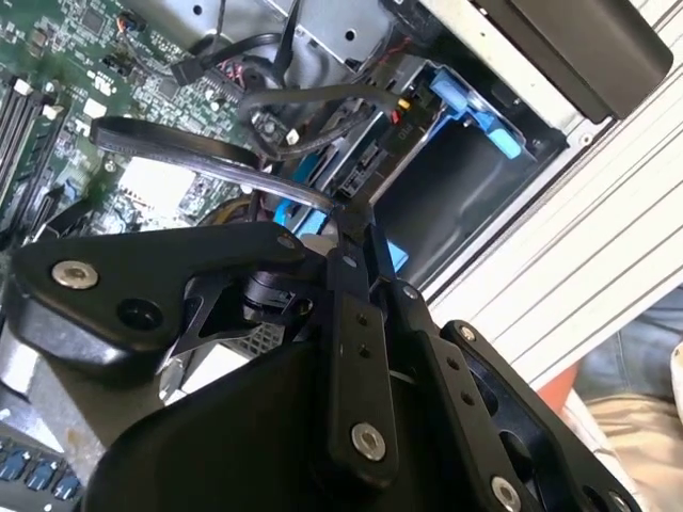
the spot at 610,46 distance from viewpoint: 6.0 in.
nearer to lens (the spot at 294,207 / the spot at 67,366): The spot at 67,366.
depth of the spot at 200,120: 12.1 in.
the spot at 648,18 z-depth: 11.7 in.
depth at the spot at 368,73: 8.7 in.
